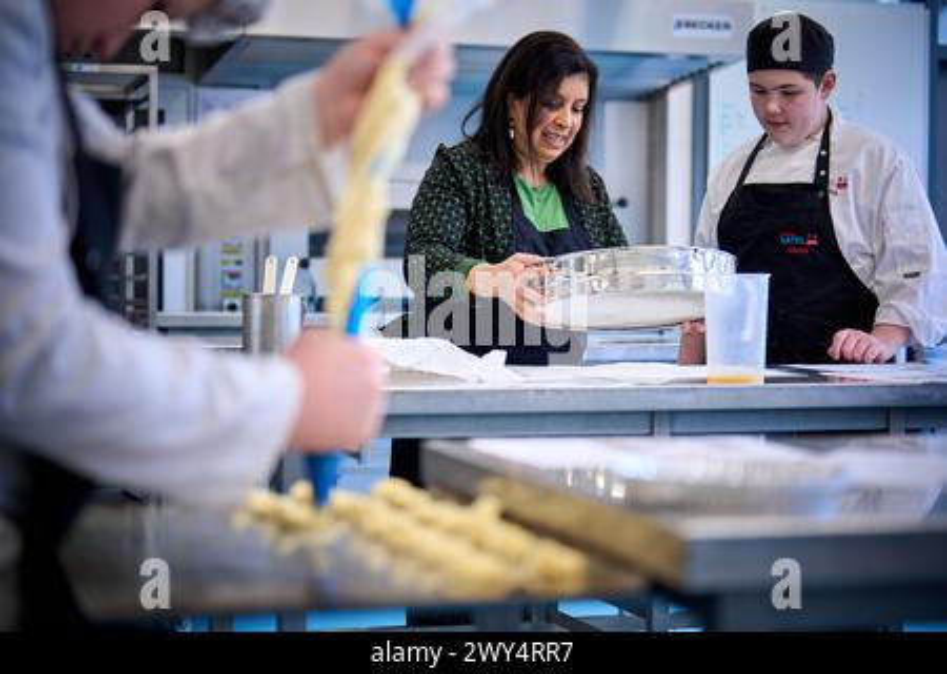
Compare the depth of the black chef cap and the white plastic cup. Which is farther?
The black chef cap is further.
Does the white plastic cup measure less than 0.8 ft from side to side? Yes or no?
yes
So how long's the metal container @ 630,287?
I'd guess 1.2 ft.
The white plastic cup length?
Roughly 0.6 ft.
Along the viewing direction, how far away is the metal container @ 630,287?
Estimated at 13.5 ft.
